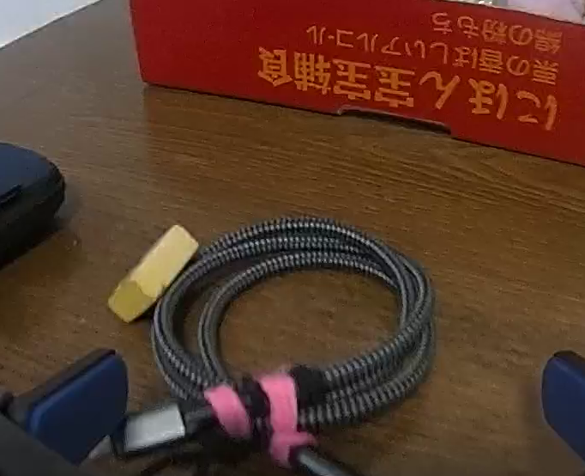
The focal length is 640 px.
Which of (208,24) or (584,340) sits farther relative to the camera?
(208,24)

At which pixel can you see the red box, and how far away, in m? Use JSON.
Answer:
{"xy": [420, 76], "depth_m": 0.290}

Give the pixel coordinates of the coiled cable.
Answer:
[299, 317]

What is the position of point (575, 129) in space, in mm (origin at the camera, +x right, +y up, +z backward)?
(129, 49, -268)

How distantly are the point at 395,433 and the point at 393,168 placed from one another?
142 mm

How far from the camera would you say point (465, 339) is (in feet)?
0.651

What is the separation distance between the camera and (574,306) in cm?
20.7

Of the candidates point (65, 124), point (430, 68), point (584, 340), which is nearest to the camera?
point (584, 340)

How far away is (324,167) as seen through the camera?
0.946ft

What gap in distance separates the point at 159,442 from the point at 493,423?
9.2cm

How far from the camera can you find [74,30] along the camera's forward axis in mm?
487

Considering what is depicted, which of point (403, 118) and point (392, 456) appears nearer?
point (392, 456)

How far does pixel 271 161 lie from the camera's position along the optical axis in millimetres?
295

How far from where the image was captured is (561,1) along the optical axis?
0.294 metres

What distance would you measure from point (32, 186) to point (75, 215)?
0.031 m

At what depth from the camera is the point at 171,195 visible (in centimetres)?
27.7

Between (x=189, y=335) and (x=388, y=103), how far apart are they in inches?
6.50

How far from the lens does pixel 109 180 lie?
0.954 ft

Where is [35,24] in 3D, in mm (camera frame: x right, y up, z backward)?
(-402, 323, -891)
